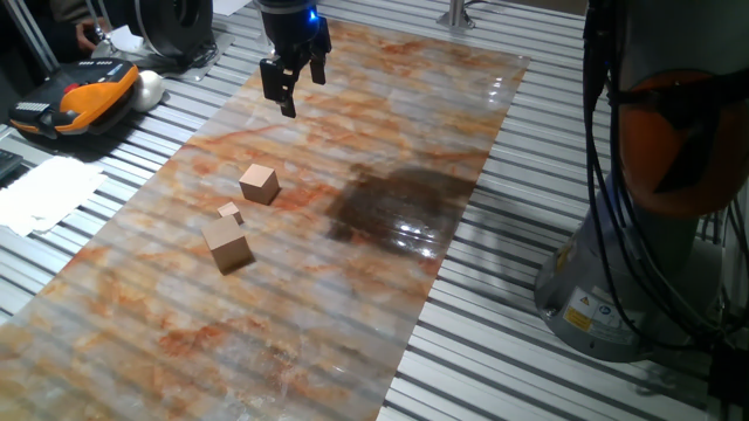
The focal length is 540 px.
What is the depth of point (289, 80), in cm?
76.2
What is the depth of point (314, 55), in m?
0.807
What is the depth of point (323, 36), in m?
0.812
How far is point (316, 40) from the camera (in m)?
0.829
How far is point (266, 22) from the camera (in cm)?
71.9
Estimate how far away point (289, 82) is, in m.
0.763
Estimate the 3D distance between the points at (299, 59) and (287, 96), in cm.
5.5
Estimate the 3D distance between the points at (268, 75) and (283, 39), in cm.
5.3
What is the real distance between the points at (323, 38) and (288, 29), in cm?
11.2
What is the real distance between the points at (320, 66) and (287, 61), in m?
0.099
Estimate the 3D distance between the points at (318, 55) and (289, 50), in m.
0.071
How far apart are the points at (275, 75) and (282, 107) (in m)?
0.067
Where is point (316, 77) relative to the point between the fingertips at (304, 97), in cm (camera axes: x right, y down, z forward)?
1.6, -3.6, 1.9
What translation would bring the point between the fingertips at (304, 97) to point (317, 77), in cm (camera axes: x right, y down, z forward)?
1.8, -3.5, 1.8
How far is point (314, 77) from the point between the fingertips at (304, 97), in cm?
4.4
